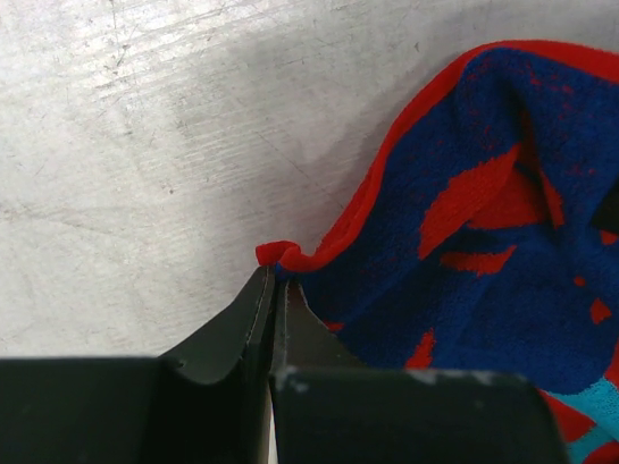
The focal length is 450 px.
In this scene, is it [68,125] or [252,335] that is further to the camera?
[68,125]

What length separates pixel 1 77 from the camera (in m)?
0.150

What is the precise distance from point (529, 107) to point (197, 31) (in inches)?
4.40

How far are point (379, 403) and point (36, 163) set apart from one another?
17.3 cm

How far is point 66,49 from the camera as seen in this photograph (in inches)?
5.87

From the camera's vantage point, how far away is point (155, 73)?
155mm

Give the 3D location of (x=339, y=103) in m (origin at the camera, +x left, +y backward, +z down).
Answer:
(-0.011, -0.166, -0.048)

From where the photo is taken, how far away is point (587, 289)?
17.6cm

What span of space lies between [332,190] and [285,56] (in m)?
0.053

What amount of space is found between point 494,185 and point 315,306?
0.242 feet

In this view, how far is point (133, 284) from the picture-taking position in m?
0.183

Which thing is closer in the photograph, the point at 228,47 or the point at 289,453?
the point at 289,453

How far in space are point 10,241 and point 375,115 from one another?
0.151 m

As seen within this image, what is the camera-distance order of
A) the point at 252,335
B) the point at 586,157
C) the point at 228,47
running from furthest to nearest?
the point at 228,47, the point at 586,157, the point at 252,335

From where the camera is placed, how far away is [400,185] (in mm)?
155

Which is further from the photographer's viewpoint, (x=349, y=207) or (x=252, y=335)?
(x=349, y=207)

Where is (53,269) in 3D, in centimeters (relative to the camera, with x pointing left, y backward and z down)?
(10.4, -17.7, 1.5)

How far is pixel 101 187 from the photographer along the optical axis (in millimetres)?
168

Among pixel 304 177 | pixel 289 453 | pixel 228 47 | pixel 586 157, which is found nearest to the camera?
pixel 289 453

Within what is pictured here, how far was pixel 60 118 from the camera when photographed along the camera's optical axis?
0.515ft

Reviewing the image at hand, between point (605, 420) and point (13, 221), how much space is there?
258 millimetres

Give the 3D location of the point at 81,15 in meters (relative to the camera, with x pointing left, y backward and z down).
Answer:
(0.077, -0.146, -0.073)

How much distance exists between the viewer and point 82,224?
17.2 centimetres
